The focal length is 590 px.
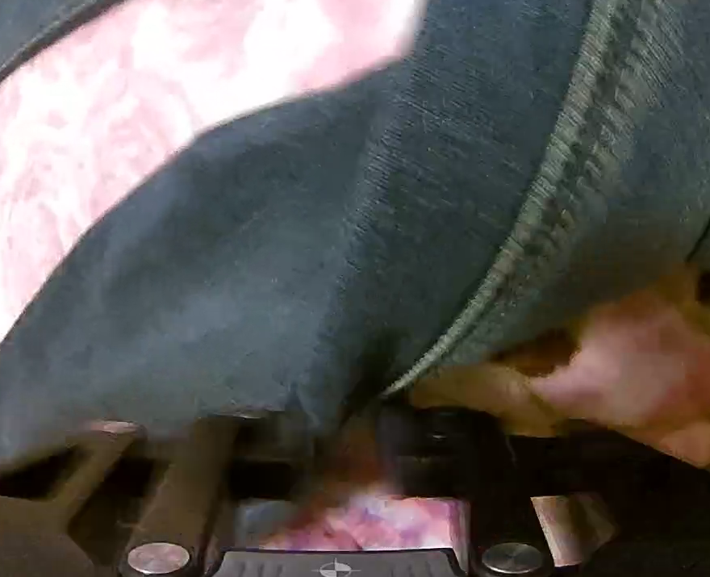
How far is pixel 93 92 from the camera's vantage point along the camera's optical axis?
0.981ft

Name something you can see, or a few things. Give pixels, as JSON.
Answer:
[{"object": "jeans", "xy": [499, 134]}]

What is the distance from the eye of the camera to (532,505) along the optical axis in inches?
2.70

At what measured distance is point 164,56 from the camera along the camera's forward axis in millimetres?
266

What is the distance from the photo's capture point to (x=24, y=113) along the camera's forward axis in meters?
0.34

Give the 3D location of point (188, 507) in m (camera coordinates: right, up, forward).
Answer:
(-0.020, -0.027, 0.067)

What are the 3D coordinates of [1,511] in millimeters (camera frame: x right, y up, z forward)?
(-41, -27, 58)

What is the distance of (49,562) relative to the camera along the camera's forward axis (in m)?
0.05

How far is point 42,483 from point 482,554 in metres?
0.06

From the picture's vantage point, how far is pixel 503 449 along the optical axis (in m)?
0.08

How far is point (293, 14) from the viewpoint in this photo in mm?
222

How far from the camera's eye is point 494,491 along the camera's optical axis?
0.234ft
